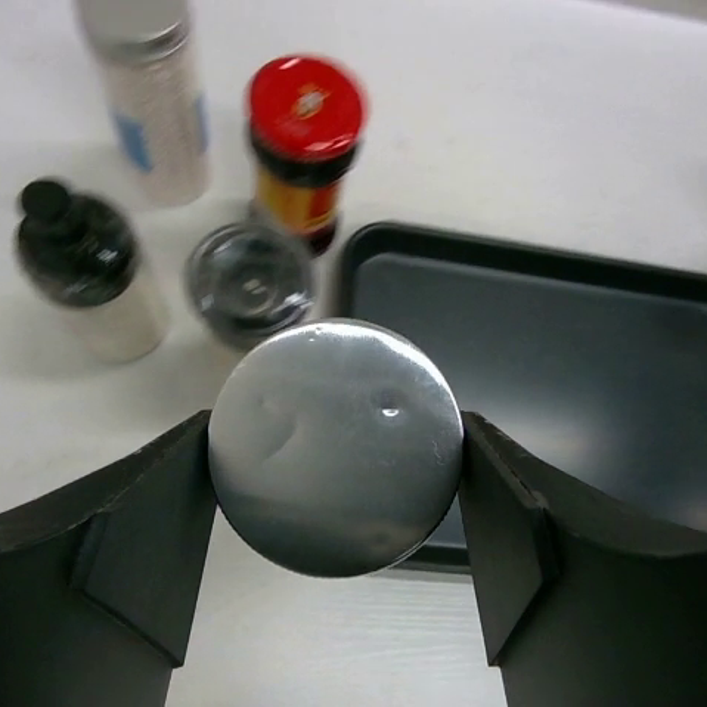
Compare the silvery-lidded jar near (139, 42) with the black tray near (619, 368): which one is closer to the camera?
the silvery-lidded jar
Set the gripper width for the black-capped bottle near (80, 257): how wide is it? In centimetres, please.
5.4 cm
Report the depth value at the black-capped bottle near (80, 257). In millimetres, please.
279 mm
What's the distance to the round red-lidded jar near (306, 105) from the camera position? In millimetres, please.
305 mm
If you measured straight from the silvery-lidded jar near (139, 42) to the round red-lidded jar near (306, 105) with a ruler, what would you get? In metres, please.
0.088 m
